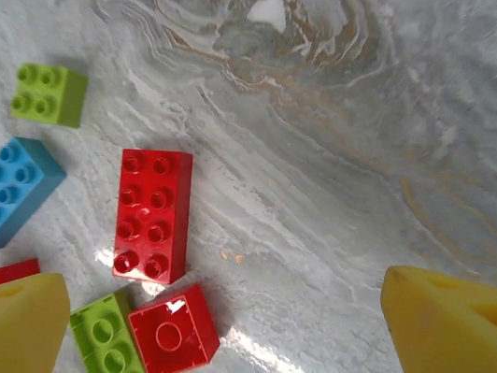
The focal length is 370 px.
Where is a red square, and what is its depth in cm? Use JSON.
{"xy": [154, 200], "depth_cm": 17.6}
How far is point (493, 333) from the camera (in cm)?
6.0
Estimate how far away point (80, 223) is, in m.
0.209
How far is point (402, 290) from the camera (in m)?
0.084
